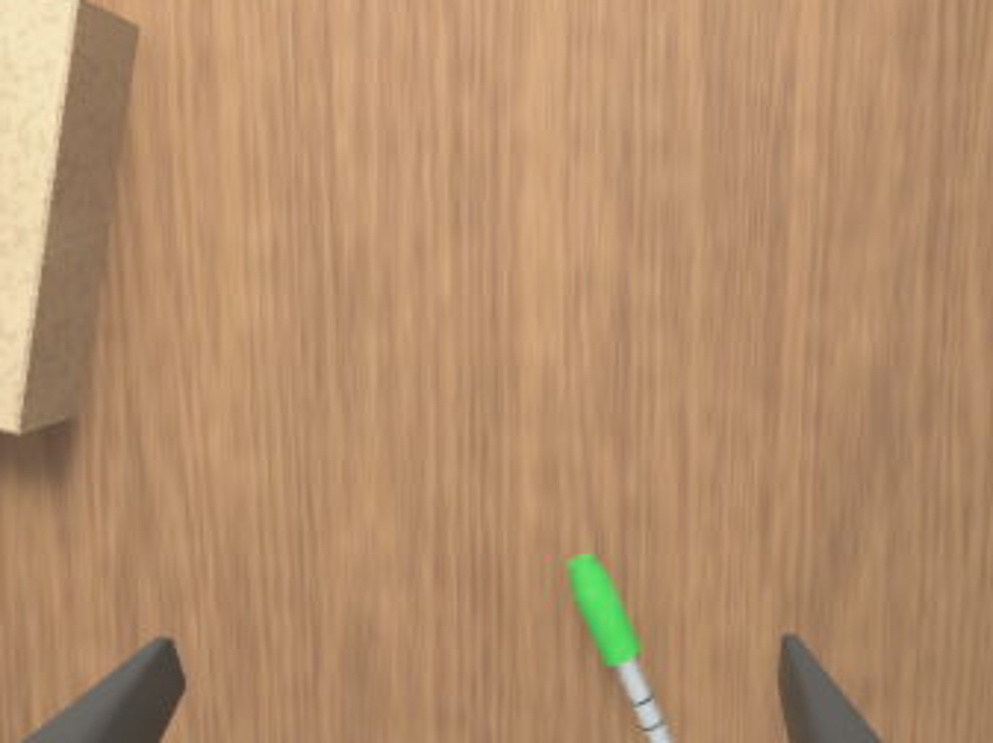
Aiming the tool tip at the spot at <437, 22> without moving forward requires 21 millimetres left and 81 millimetres up.
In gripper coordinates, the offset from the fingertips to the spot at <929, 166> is 99 millimetres right, 49 millimetres up and 117 millimetres forward.
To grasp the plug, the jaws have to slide right.
